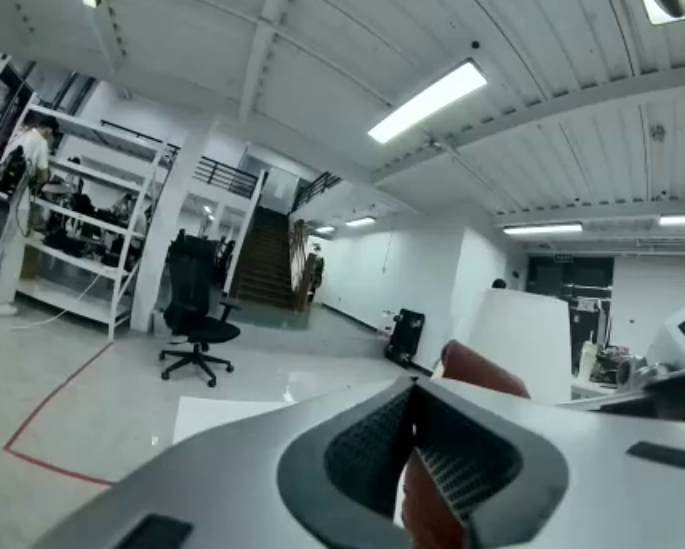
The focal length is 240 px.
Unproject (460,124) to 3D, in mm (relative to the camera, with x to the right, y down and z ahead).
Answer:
(1082, -1502, 1927)

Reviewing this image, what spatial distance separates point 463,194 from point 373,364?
285.5cm

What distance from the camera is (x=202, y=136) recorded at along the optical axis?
2.567 metres

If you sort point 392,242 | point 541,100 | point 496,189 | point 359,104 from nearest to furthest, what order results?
1. point 541,100
2. point 359,104
3. point 496,189
4. point 392,242

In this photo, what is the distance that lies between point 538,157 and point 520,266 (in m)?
2.584

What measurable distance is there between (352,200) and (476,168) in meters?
2.564

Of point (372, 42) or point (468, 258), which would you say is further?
point (468, 258)

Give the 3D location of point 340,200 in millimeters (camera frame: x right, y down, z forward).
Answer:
(-80, -1455, 4737)

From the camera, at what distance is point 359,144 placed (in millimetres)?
2887

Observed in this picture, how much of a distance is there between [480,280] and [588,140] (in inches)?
97.04

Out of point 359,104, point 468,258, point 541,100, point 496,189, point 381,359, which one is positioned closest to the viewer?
point 541,100

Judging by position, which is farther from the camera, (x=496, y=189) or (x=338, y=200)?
(x=338, y=200)

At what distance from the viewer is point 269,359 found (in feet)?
9.246

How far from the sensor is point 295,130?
297.4 centimetres

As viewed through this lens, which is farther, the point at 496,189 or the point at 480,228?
the point at 480,228

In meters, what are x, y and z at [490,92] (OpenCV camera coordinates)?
(1.124, -1.529, 1.426)

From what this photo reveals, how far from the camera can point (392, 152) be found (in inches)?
111.29

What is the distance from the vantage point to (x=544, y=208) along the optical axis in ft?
8.586

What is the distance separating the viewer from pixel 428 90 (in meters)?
1.308

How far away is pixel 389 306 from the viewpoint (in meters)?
4.226

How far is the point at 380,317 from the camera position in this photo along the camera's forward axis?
437.4 cm

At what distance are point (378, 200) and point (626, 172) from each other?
370.0 cm

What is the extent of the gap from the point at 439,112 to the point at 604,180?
207.8 cm
